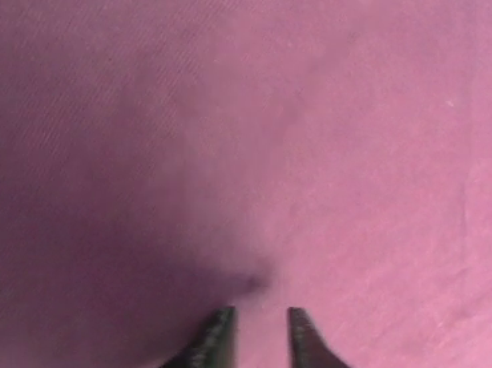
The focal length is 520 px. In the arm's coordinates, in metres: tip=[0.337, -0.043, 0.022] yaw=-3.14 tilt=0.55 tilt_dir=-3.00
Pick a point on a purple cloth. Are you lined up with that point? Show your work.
Purple cloth: at (142, 116)
Where the gripper would land: (247, 291)
Offset right in the picture ≈ -0.021 m
Offset up in the picture ≈ 0.067 m
Picture right, in the arm's axes = (cos(yaw), sin(yaw)) = (cos(-3.14), sin(-3.14)) = (-1.000, -0.002)
Picture up, in the arm's axes = (-sin(yaw), cos(yaw)) = (0.002, -1.000)
Move = offset right * picture right + offset up * picture up = -0.021 * (-1.000, -0.002) + 0.067 * (0.002, -1.000) = (0.021, -0.067) m
New position = tip + move = (0.337, -0.043) + (0.021, -0.067) = (0.358, -0.110) m
Distance to move = sqrt(0.021^2 + (-0.067)^2) = 0.070 m
Lined up (within 0.02 m)? 0.070 >= 0.02, so no
